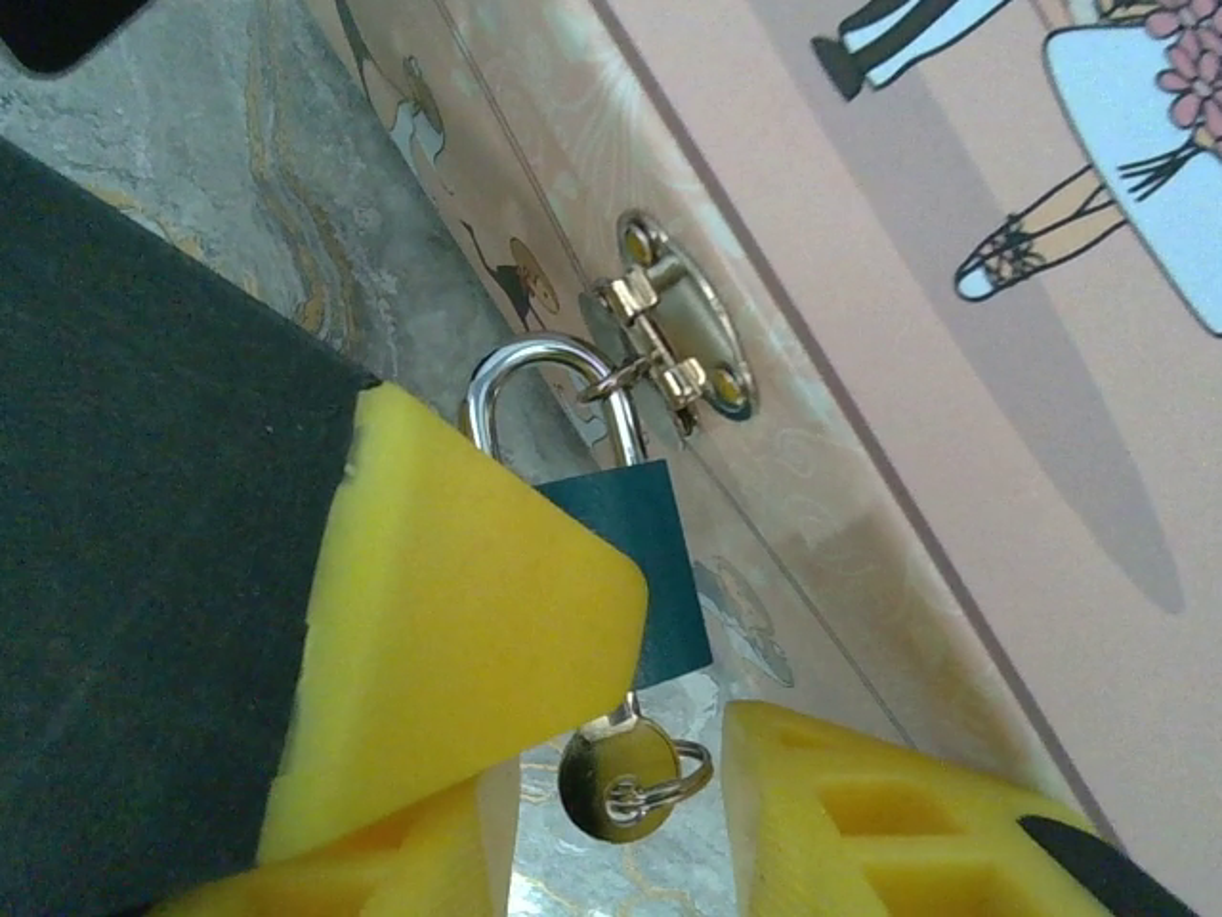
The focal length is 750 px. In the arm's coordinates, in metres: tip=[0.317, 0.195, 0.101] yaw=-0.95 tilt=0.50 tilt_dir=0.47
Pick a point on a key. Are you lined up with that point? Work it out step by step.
Key: at (615, 774)
Going straight down, the gripper lands at: (622, 741)
Gap right in the image ≈ 0.000 m
Gap up in the image ≈ -0.002 m
Image right, in the arm's axes = (cos(yaw), sin(yaw)) = (cos(-0.95), sin(-0.95)) = (0.582, -0.813)
Image up, in the arm's axes = (-sin(yaw), cos(yaw)) = (0.813, 0.582)
Move = gap right × image right + gap up × image up = 0.000 × (0.582, -0.813) + (-0.002) × (0.813, 0.582) = (-0.002, -0.001) m
New position = tip + move = (0.317, 0.195) + (-0.002, -0.001) = (0.315, 0.194) m
Distance to move = √((-0.002)² + (-0.001)²) = 0.002 m
Lined up (within 0.02 m)? 0.002 < 0.02, so yes
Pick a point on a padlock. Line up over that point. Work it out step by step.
Padlock: at (652, 566)
Going straight down, the gripper lands at: (622, 741)
Gap right in the image ≈ 0.003 m
Gap up in the image ≈ 0.022 m
Image right, in the arm's axes = (cos(yaw), sin(yaw)) = (cos(-0.95), sin(-0.95)) = (0.582, -0.813)
Image up, in the arm's axes = (-sin(yaw), cos(yaw)) = (0.813, 0.582)
Move = gap right × image right + gap up × image up = 0.003 × (0.582, -0.813) + 0.022 × (0.813, 0.582) = (0.020, 0.010) m
New position = tip + move = (0.317, 0.195) + (0.020, 0.010) = (0.337, 0.205) m
Distance to move = √(0.020² + 0.010²) = 0.022 m
Lined up before moving (within 0.02 m)? 0.022 ≥ 0.02, so no
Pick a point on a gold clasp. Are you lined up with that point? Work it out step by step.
Gold clasp: at (673, 344)
Going straight down, the gripper lands at: (622, 741)
Gap right in the image ≈ 0.006 m
Gap up in the image ≈ 0.048 m
Image right, in the arm's axes = (cos(yaw), sin(yaw)) = (cos(-0.95), sin(-0.95)) = (0.582, -0.813)
Image up, in the arm's axes = (-sin(yaw), cos(yaw)) = (0.813, 0.582)
Move = gap right × image right + gap up × image up = 0.006 × (0.582, -0.813) + 0.048 × (0.813, 0.582) = (0.043, 0.023) m
New position = tip + move = (0.317, 0.195) + (0.043, 0.023) = (0.360, 0.218) m
Distance to move = √(0.043² + 0.023²) = 0.049 m
Lined up (within 0.02 m)? 0.049 ≥ 0.02, so no
